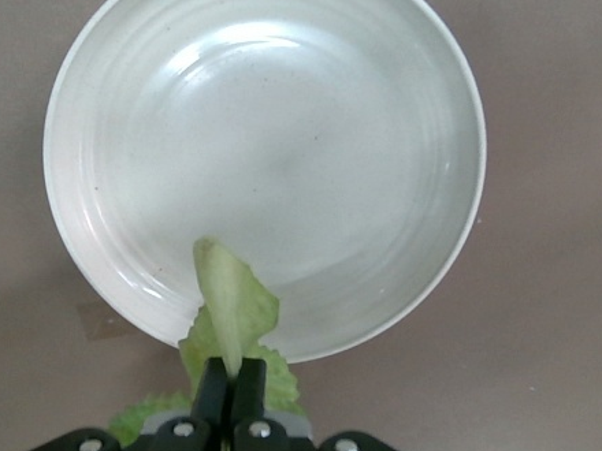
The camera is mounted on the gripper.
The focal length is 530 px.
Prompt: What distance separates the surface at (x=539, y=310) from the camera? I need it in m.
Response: 0.309 meters from the camera.

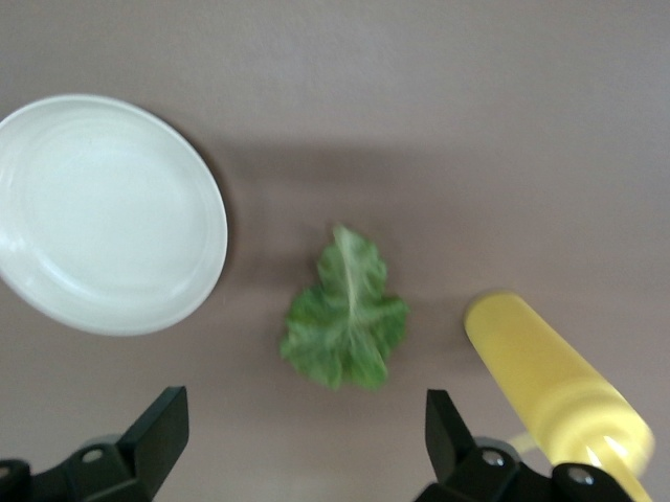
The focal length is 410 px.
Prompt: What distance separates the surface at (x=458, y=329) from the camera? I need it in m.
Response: 0.408 meters from the camera.

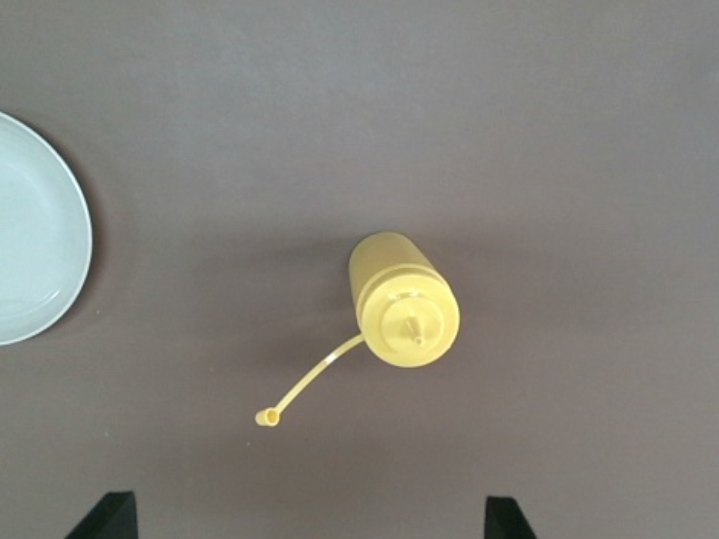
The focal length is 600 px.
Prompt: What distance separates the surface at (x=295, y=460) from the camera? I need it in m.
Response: 0.561 meters from the camera.

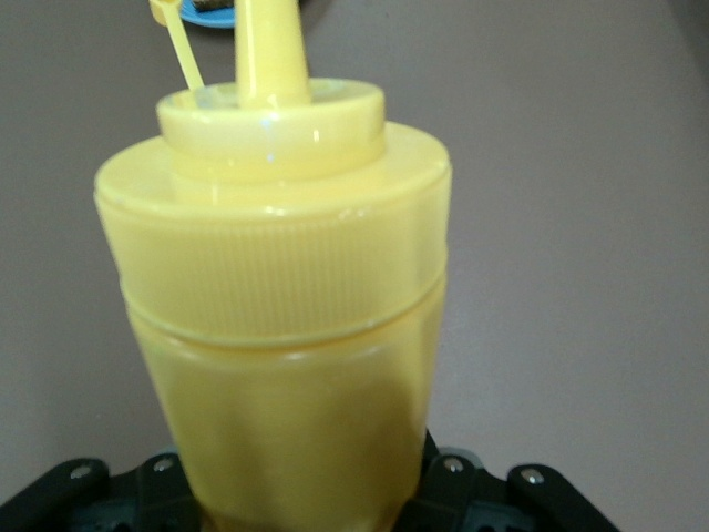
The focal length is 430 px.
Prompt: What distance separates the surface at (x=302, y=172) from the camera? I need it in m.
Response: 0.072 meters from the camera.

